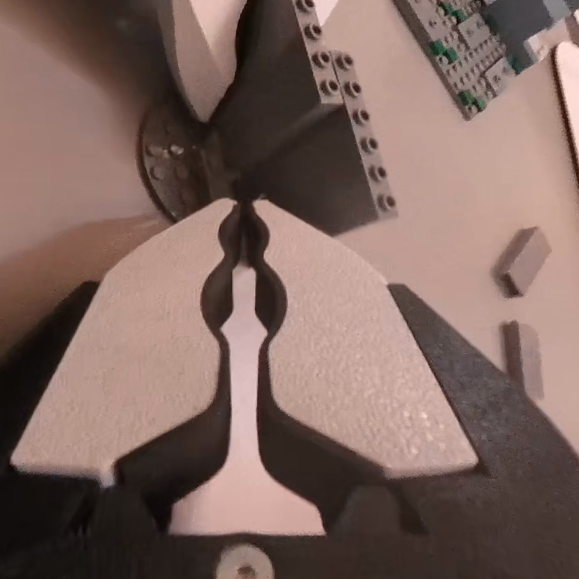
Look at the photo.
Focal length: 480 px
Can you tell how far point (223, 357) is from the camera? 3.2 in.
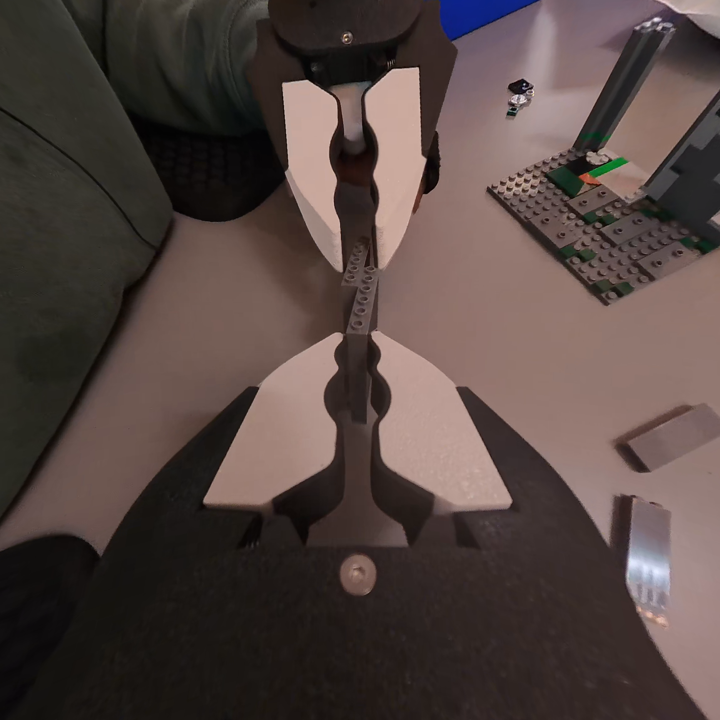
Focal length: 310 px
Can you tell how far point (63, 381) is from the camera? 7.8 in.
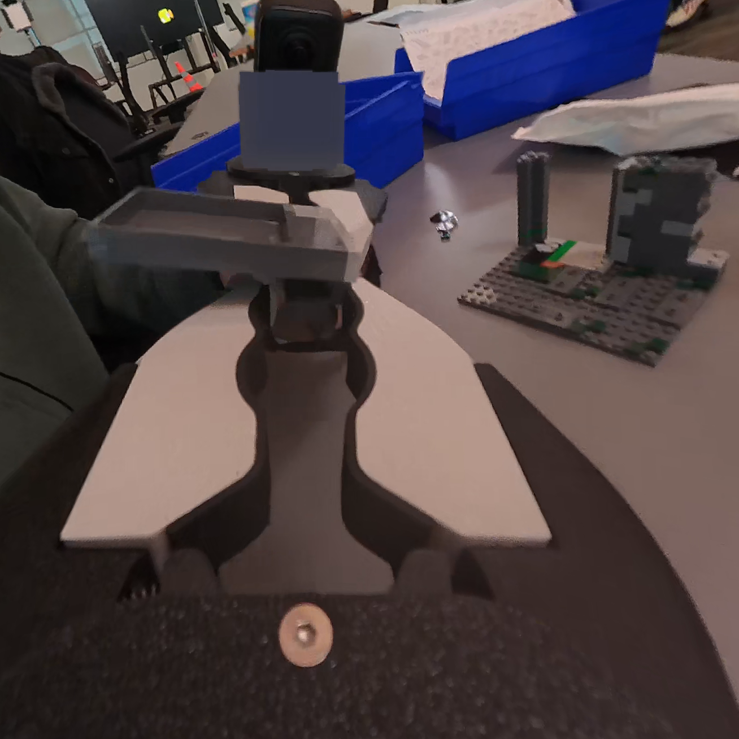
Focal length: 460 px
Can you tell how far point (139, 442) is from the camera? 2.9 in.
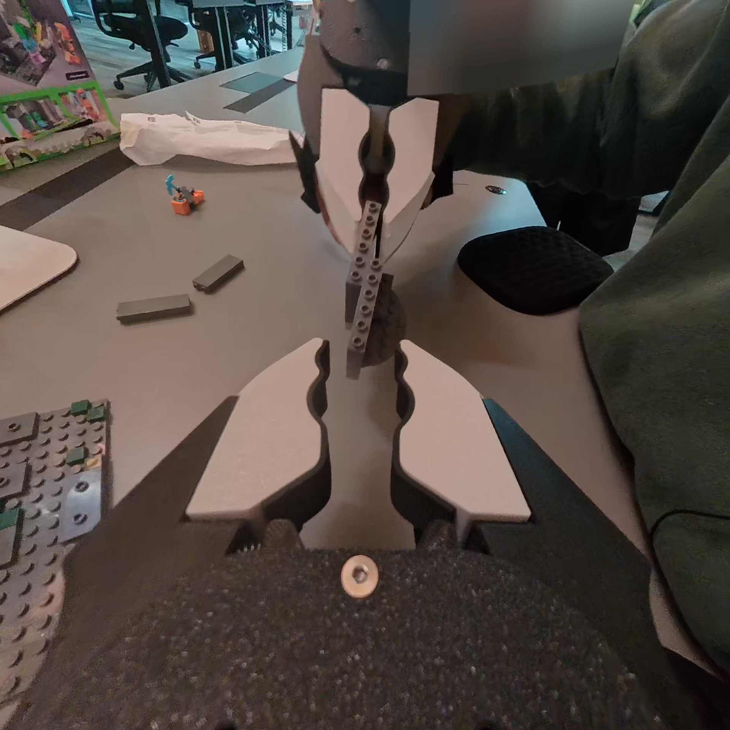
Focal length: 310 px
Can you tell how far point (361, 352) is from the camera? 5.3 in.
